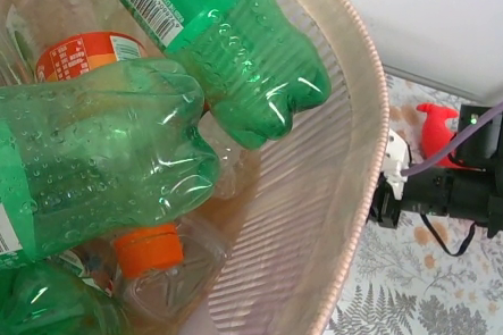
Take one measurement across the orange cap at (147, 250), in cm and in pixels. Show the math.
True size ≈ 3.0 cm
Opposite edges: (117, 260), (180, 240)
Apparent size = √((180 - 117)² + (260 - 240)²) = 66 px
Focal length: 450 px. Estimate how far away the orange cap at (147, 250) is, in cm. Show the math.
Distance from the camera = focal length · true size / apparent size = 450 · 3.0 / 66 = 20.5 cm
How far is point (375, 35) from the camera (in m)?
0.733
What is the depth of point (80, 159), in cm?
14.0
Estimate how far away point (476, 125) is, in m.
0.444
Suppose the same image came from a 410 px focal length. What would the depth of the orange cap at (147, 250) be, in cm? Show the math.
Distance from the camera = focal length · true size / apparent size = 410 · 3.0 / 66 = 18.6 cm
